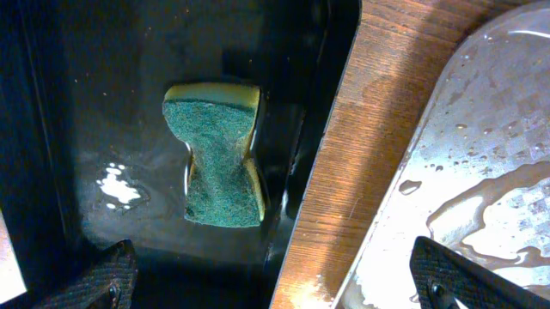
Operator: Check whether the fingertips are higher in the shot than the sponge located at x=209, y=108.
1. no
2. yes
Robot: 1
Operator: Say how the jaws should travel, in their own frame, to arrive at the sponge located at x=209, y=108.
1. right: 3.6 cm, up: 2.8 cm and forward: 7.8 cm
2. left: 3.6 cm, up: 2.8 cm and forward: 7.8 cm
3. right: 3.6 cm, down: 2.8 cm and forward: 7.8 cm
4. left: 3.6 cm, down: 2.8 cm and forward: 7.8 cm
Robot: 2
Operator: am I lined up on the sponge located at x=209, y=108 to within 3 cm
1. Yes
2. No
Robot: 2
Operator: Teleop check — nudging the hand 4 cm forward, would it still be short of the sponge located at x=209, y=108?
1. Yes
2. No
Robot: 1
